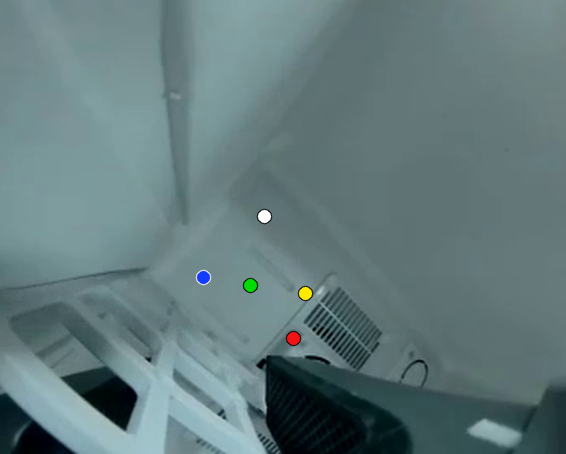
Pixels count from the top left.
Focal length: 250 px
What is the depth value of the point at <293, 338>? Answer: The camera sees the point at <293, 338> at a depth of 21.2 centimetres.
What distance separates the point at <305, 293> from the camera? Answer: The distance from the camera to the point at <305, 293> is 22.2 centimetres.
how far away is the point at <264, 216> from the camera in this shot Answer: The z-distance from the camera to the point at <264, 216> is 21.8 centimetres.
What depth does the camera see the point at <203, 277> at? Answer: The distance from the camera to the point at <203, 277> is 19.4 centimetres.
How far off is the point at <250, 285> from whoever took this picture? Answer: The z-distance from the camera to the point at <250, 285> is 20.6 centimetres.
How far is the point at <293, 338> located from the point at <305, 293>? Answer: Measured point to point, the point at <293, 338> and the point at <305, 293> are 4.1 centimetres apart.
